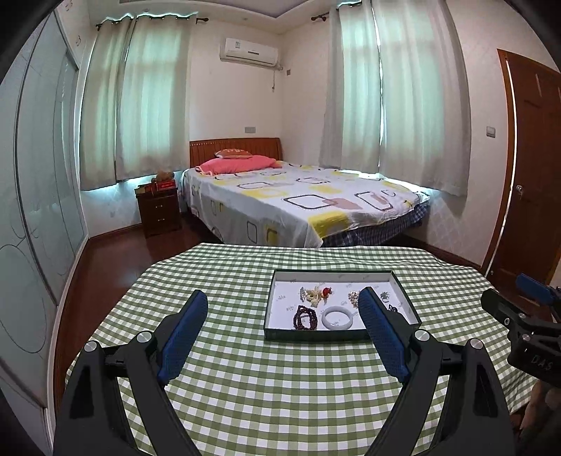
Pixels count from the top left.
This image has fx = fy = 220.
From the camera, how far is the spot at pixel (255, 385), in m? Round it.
The depth is 0.3 m.
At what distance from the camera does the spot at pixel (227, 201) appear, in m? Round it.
About 1.3 m from the camera.
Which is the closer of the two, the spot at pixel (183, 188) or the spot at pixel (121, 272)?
I'd say the spot at pixel (121, 272).
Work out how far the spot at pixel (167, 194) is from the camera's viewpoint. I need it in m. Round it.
About 2.0 m.
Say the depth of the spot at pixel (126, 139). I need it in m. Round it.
Its depth is about 1.7 m.
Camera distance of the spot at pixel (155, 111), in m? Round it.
Around 1.8 m.
